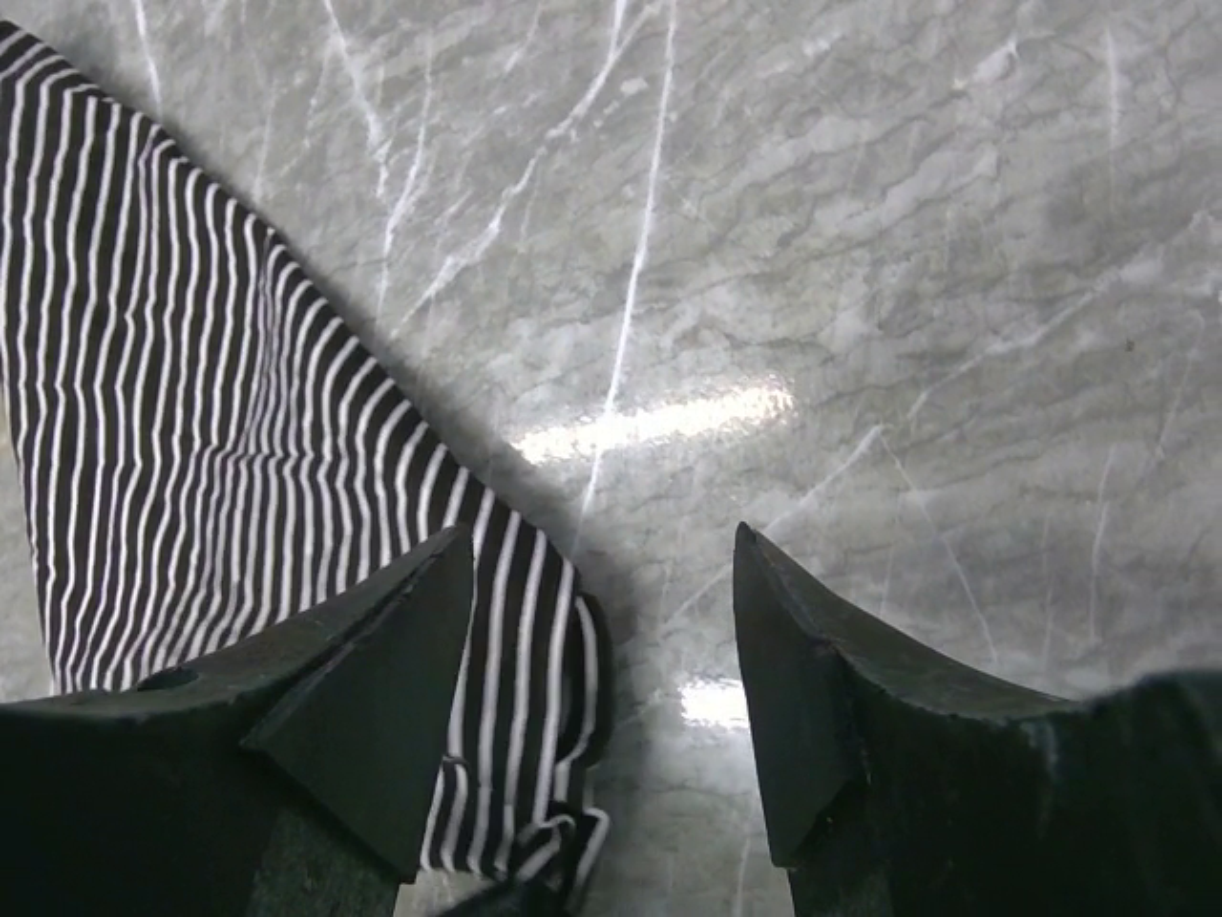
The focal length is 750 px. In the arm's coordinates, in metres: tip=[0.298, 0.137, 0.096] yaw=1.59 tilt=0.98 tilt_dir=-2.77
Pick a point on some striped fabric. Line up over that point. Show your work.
Striped fabric: at (222, 459)
Spot straight below the gripper: (742, 520)
Gap right in the picture ~ -0.220 m
Gap up in the picture ~ 0.019 m
Picture right, in the arm's axes = (cos(yaw), sin(yaw)) = (cos(1.59), sin(1.59)) = (-0.019, 1.000)
Picture up, in the arm's axes = (-sin(yaw), cos(yaw)) = (-1.000, -0.019)
Move = gap right * picture right + gap up * picture up = -0.220 * (-0.019, 1.000) + 0.019 * (-1.000, -0.019) = (-0.015, -0.220) m
New position = tip + move = (0.298, 0.137) + (-0.015, -0.220) = (0.283, -0.083) m
Length of the move = sqrt((-0.015)**2 + (-0.220)**2) = 0.221 m
Already lined up (within 0.02 m)? 0.221 >= 0.02, so no
